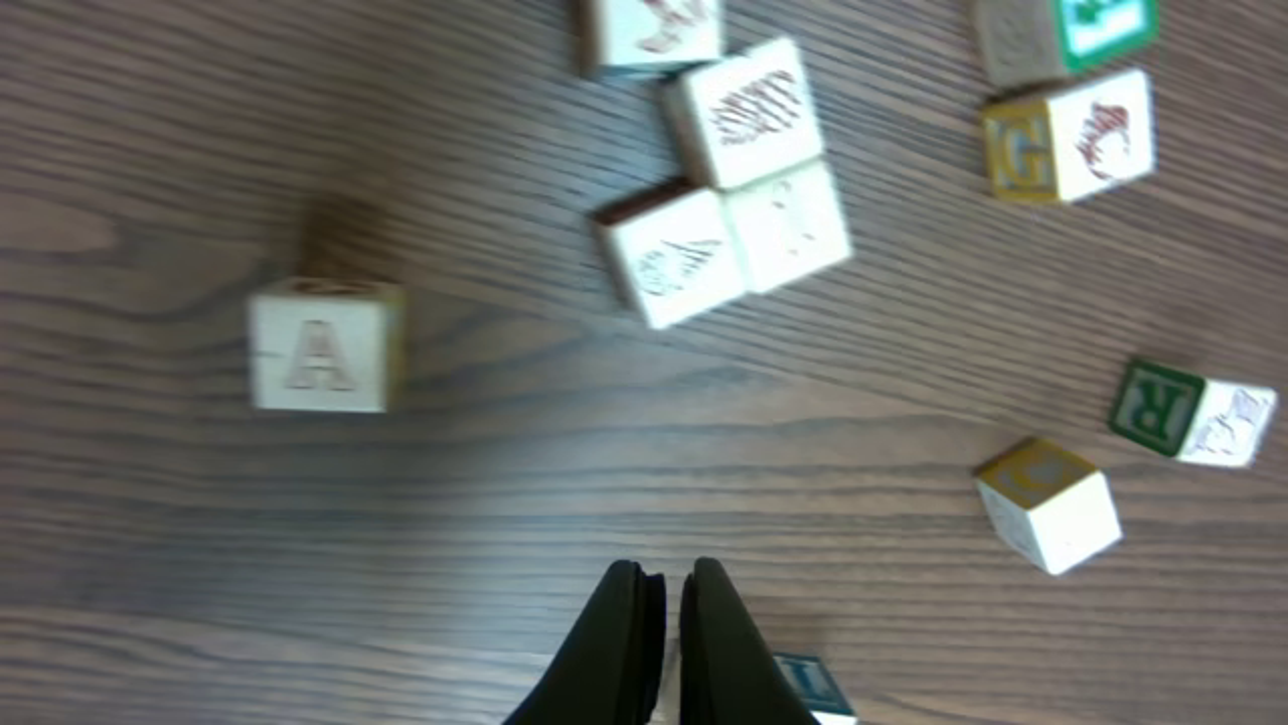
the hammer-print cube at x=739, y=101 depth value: 0.164 metres
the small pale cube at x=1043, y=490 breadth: 0.044 metres
